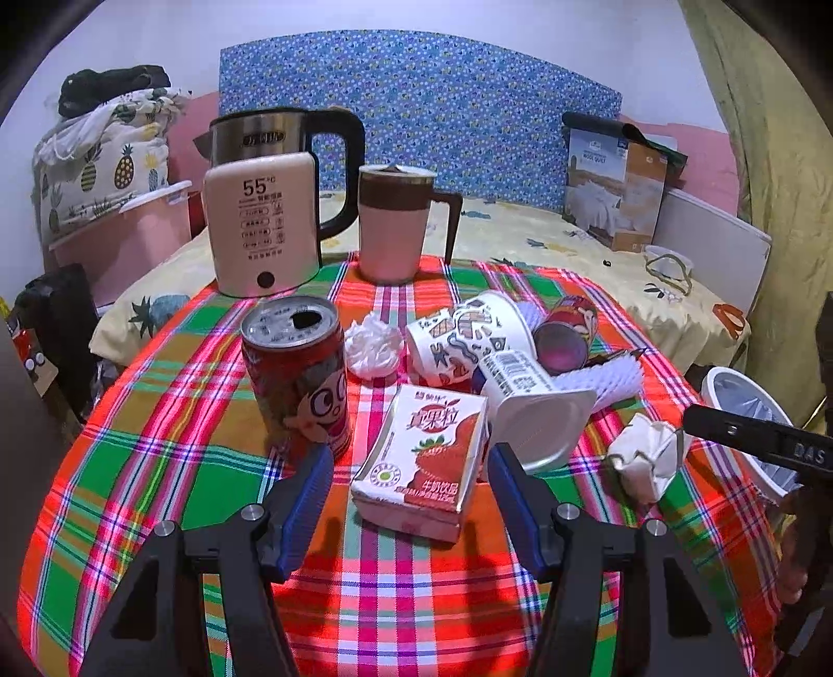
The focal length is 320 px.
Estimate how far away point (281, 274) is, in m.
0.34
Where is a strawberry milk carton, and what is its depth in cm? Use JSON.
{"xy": [415, 483], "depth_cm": 13.4}
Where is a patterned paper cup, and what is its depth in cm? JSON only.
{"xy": [446, 341], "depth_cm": 21.5}
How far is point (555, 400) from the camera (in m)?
0.15
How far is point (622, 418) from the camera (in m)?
0.22
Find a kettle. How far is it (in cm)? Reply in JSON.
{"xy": [267, 234], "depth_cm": 29.9}
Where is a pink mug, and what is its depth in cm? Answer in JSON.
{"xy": [394, 193], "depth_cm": 30.4}
